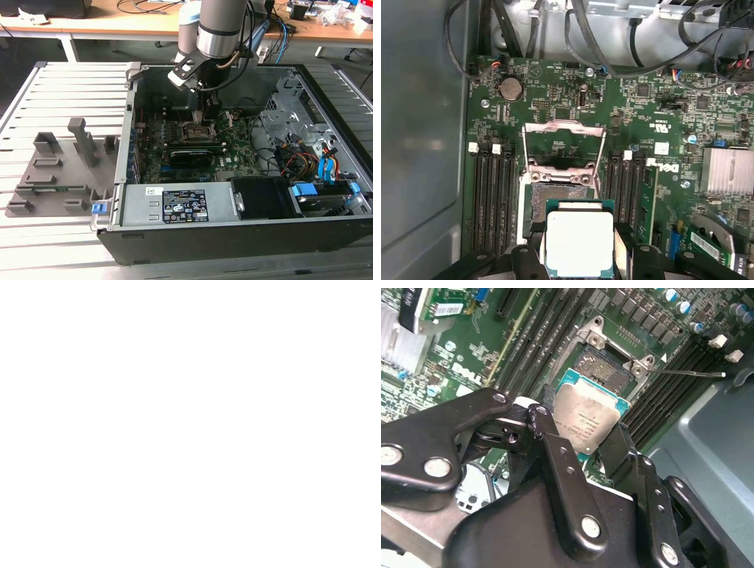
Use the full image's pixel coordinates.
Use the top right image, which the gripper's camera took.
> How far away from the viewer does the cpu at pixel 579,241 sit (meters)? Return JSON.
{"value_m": 0.143}
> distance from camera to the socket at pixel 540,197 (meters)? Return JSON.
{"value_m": 0.219}
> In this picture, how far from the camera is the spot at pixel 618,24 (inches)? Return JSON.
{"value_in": 9.0}
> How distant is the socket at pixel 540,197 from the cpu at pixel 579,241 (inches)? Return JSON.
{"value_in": 3.3}
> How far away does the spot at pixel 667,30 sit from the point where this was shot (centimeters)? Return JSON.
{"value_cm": 23.3}
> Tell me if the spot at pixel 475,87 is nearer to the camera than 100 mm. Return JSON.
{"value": false}
